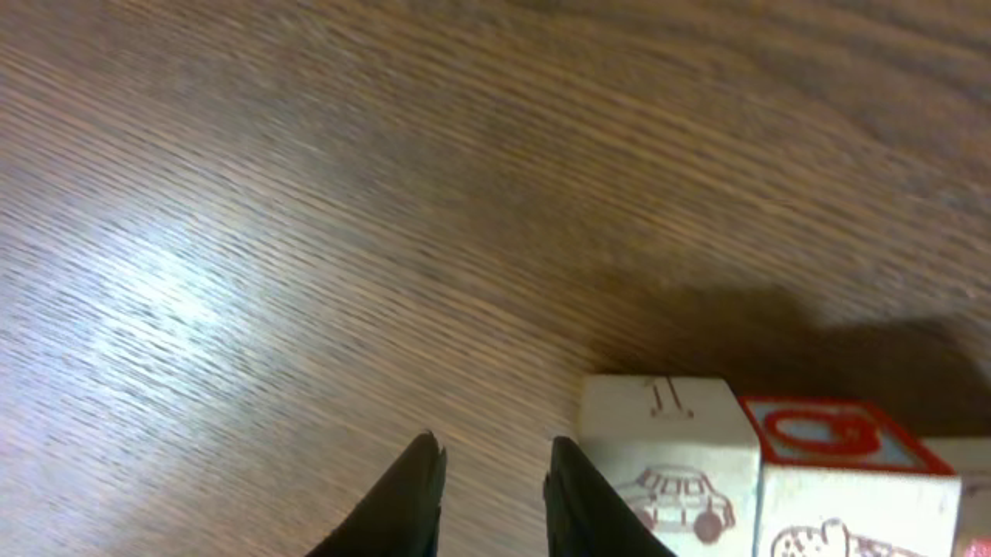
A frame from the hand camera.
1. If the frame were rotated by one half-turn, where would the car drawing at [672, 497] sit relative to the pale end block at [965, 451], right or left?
Right.
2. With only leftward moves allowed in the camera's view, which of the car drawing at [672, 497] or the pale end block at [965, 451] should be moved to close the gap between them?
The pale end block.
